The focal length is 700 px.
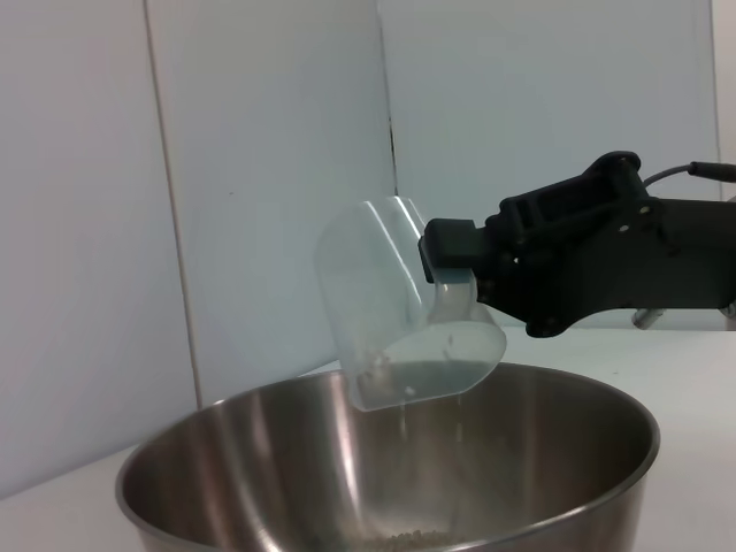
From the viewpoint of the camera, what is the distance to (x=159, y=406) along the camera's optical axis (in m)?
0.64

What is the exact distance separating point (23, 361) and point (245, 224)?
0.26 m

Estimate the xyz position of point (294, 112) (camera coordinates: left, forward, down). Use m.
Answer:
(0.072, 0.778, -0.185)

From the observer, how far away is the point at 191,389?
0.67m

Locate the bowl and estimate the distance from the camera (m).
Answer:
(541, 459), 0.352 m

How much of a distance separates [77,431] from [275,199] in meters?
0.31

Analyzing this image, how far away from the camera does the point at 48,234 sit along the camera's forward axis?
0.55 meters

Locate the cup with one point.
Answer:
(396, 300)

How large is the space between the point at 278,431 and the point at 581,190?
204 mm

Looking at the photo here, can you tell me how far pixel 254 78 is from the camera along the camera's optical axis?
72.6cm

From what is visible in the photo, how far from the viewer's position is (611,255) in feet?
1.08

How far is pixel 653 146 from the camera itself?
0.77 meters

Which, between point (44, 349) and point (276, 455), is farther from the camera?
point (44, 349)

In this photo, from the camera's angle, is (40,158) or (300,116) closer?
(40,158)

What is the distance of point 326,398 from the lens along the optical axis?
0.40m

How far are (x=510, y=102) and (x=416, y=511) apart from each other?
0.60m

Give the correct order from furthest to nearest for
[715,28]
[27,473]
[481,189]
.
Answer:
[481,189]
[715,28]
[27,473]

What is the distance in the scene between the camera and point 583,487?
1.059 feet

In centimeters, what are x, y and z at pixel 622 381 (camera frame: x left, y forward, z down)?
(-23.8, 64.0, 9.3)
